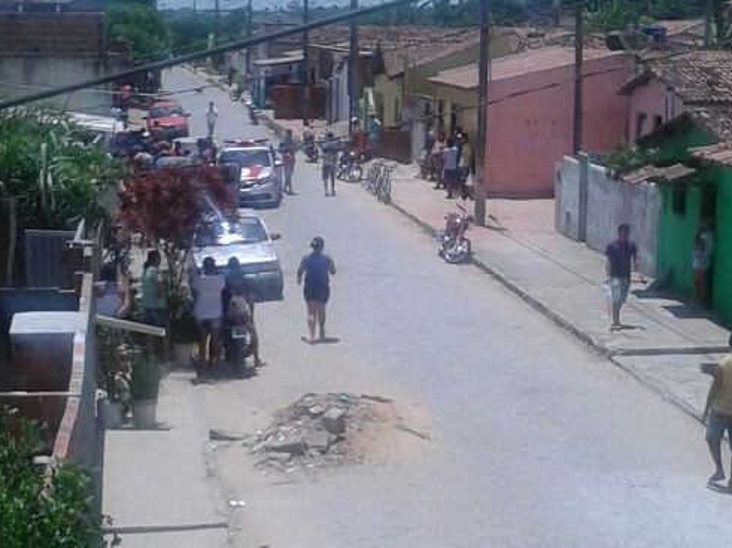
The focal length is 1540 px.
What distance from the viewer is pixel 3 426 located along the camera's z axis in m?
7.26

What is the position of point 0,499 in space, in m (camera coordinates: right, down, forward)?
(-1.29, 0.80, 5.41)

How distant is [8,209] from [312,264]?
13.5ft

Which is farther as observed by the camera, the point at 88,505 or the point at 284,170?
the point at 284,170

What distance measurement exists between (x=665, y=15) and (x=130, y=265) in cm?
5782

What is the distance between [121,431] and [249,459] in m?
1.68

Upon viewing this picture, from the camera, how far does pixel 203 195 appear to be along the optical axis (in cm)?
1996

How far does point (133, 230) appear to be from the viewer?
2034cm

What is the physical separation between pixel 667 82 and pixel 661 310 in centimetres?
473

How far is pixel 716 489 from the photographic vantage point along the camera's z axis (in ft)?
46.4

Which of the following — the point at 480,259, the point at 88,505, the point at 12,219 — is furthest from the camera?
the point at 480,259

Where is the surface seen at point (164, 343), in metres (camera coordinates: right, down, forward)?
(-2.60, 0.90, 19.88)

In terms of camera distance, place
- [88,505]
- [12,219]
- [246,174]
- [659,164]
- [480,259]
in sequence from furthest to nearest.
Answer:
[246,174]
[480,259]
[659,164]
[12,219]
[88,505]

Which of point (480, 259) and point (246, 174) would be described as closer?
point (480, 259)

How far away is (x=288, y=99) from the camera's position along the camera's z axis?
229 ft

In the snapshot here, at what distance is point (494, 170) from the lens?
3847 centimetres

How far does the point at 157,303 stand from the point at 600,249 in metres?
12.0

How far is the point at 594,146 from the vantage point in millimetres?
37691

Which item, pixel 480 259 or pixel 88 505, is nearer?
pixel 88 505

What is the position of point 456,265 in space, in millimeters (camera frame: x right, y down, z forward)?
(1679, -152, 28658)

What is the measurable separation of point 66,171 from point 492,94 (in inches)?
730

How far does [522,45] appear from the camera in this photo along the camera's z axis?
50856 millimetres

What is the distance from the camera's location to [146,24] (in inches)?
2487
